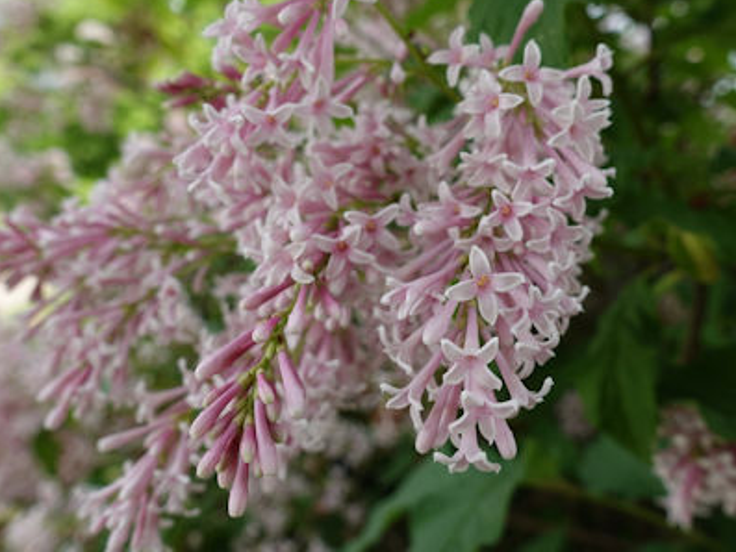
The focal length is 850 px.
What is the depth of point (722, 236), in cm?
23.1
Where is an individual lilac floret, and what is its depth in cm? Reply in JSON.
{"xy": [484, 286], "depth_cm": 14.4}
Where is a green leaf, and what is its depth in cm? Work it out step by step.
Location: (623, 371)
Endpoints: (621, 443), (625, 288)
Size in pixels = sqrt((625 - 621)^2 + (443 - 288)^2) = 155 px
Real size ≈ 4.2 cm
Depth = focal length * real size / size in pixels = 850 * 4.2 / 155 = 23.0 cm
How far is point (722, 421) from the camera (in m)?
0.25
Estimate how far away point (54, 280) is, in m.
0.22
